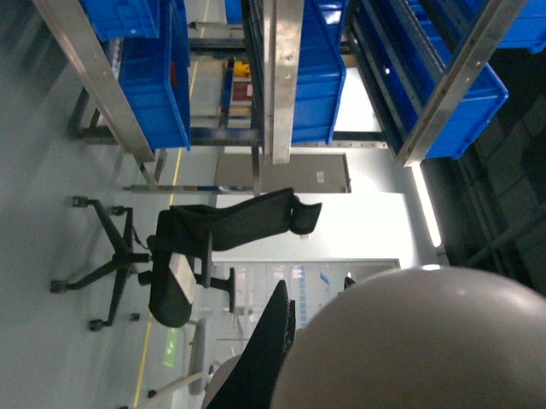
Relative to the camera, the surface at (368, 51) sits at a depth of 169.2 centimetres.
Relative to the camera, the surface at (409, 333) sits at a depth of 6.0 centimetres.
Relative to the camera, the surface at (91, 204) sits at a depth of 172.1 centimetres.
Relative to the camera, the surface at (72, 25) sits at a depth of 94.5 centimetres.
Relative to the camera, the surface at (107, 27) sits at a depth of 95.6 centimetres.
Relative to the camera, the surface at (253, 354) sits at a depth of 7.6 centimetres.
